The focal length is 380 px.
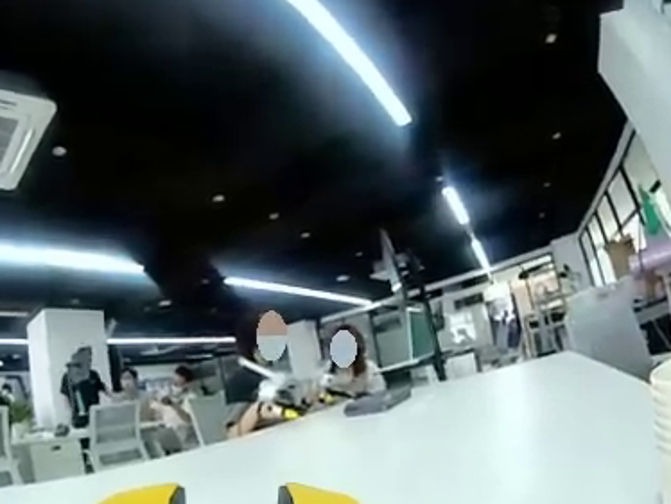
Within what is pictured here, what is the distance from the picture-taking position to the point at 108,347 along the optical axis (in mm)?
5110

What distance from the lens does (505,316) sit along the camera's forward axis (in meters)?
5.265

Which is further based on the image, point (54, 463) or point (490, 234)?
point (490, 234)

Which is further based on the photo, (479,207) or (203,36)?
(479,207)

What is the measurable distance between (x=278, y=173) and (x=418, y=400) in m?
2.555

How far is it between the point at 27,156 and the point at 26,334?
179.97 inches

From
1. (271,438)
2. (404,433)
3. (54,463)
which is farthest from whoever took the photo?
(54,463)

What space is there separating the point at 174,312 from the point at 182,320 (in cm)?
17.8

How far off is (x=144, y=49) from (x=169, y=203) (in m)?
1.710

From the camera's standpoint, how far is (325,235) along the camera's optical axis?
4702mm

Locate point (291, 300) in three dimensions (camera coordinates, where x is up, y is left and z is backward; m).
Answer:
(-0.692, 0.628, -5.386)

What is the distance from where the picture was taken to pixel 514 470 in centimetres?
36.5

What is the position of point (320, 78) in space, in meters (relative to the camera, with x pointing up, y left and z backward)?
(1.212, 0.044, -2.463)

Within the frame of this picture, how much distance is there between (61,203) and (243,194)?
166.9 centimetres

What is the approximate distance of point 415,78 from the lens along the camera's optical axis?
2.632m

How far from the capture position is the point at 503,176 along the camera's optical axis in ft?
14.209

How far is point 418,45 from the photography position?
234.0cm

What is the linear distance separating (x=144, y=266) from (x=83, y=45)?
3056 millimetres

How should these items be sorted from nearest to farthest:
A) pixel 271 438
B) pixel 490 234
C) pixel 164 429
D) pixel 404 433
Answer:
pixel 404 433 < pixel 271 438 < pixel 164 429 < pixel 490 234

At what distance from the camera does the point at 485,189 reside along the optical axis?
454.2cm

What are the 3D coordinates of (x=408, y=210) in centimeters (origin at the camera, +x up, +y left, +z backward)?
(51.4, -90.0, -460.3)

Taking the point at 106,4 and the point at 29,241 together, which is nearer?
the point at 106,4

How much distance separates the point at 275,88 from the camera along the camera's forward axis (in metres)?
2.438
